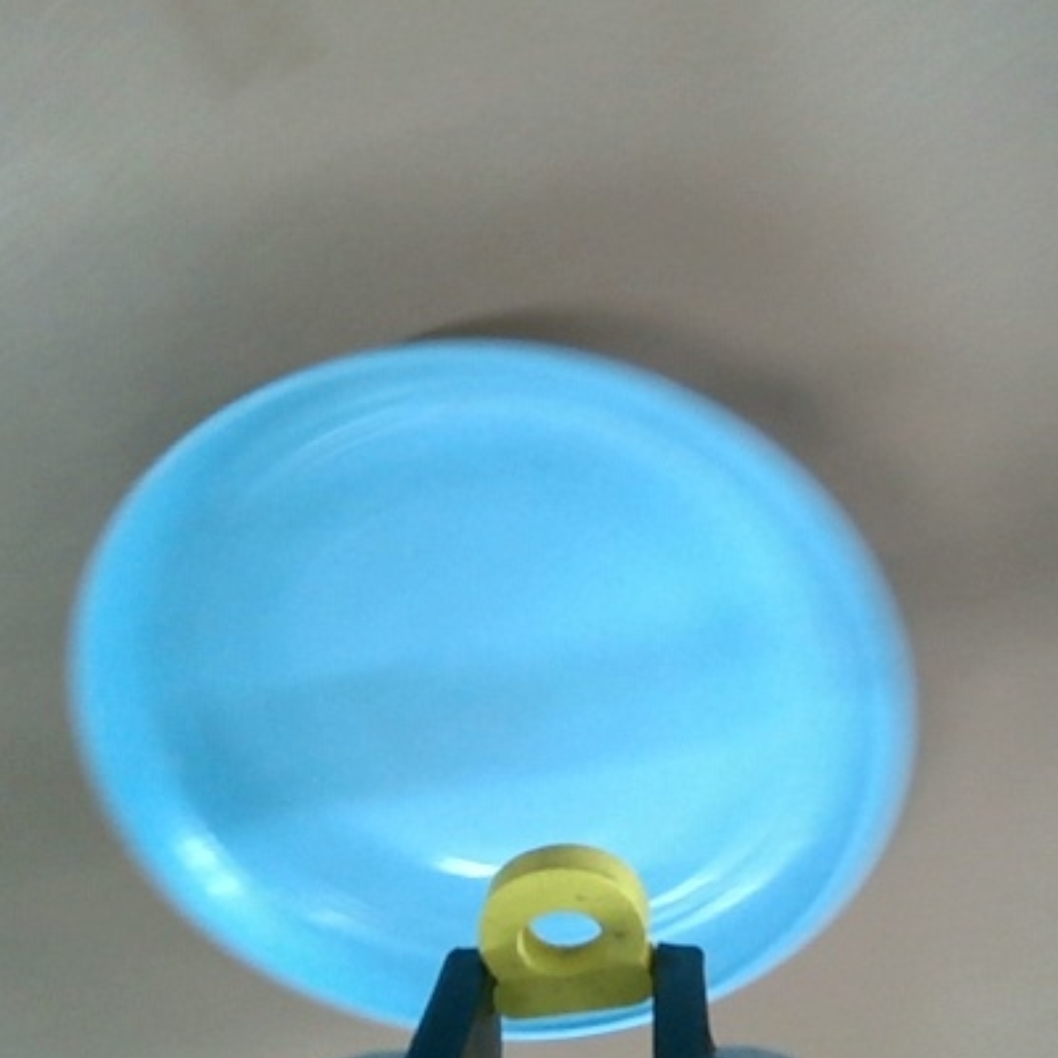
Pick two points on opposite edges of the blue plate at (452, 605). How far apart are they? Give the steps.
True size: about 19.3 cm
Opposite edges: (76, 714), (900, 637)
Size in pixels = sqrt((900 - 76)^2 + (714 - 637)^2) = 828 px
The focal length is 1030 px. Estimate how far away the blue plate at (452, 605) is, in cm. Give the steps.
Depth = focal length * true size / size in pixels = 1030 * 19.3 / 828 = 24.0 cm
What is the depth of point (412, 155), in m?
0.21
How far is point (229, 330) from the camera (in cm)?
22.5
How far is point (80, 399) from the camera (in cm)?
23.3
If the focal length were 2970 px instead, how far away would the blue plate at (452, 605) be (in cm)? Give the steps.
Depth = focal length * true size / size in pixels = 2970 * 19.3 / 828 = 69.2 cm
